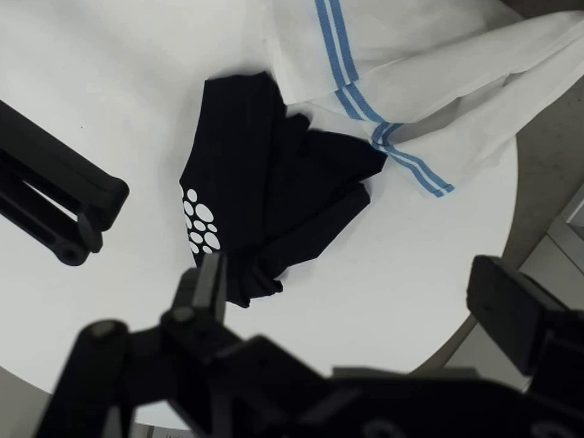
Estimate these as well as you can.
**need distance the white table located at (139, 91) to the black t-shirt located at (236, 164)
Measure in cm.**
I'd say 14.8 cm.

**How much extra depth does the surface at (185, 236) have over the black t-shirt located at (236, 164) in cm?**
Approximately 8.8 cm.

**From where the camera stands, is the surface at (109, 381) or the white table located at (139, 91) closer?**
The surface at (109, 381).

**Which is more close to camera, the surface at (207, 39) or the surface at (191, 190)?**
the surface at (207, 39)

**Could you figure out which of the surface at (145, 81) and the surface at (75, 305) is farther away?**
I'd go with the surface at (75, 305).

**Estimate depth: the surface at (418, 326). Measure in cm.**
Somewhere near 72.7 cm.

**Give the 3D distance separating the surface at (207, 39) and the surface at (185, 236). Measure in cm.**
About 27.1 cm apart.

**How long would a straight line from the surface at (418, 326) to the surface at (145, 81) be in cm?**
Looks like 54.4 cm.

